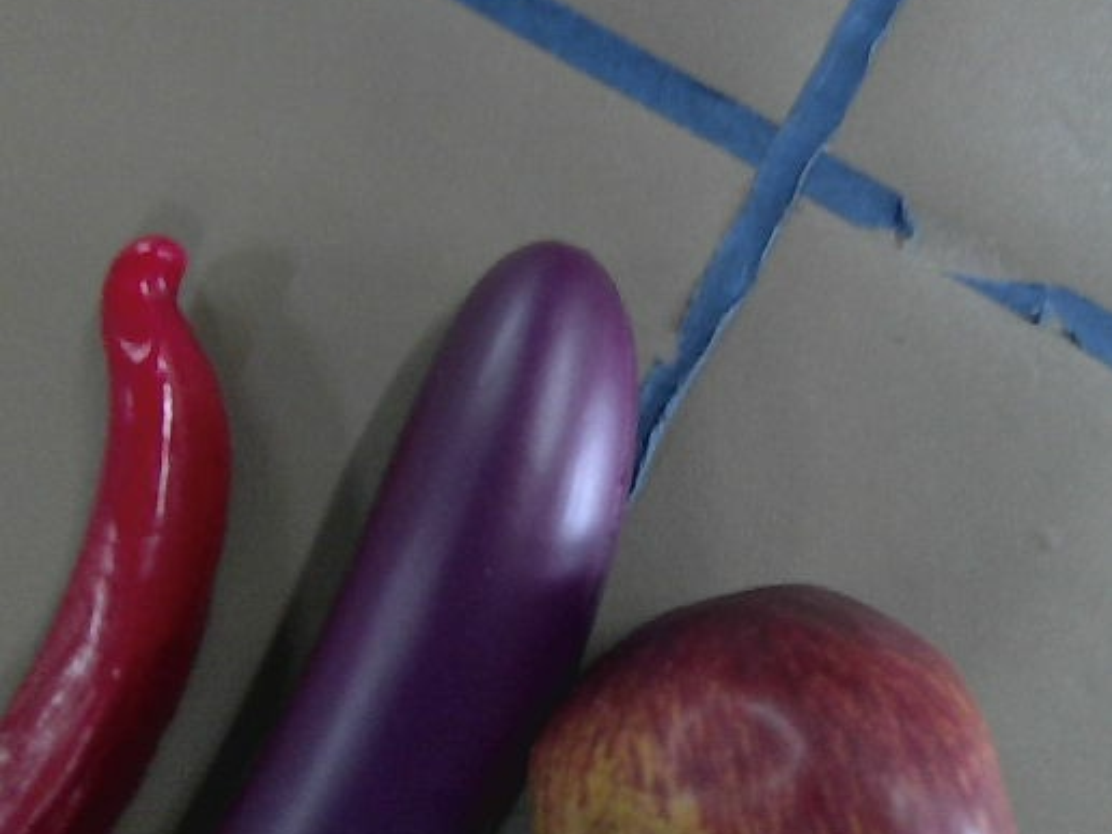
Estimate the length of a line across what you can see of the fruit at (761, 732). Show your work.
True span ≈ 6.6 cm
Opposite edges: (544, 732), (988, 732)
Span in pixels = 988 - 544 = 444 px
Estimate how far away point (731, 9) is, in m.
0.201
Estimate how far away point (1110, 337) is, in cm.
20.2
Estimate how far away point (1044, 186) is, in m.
0.203
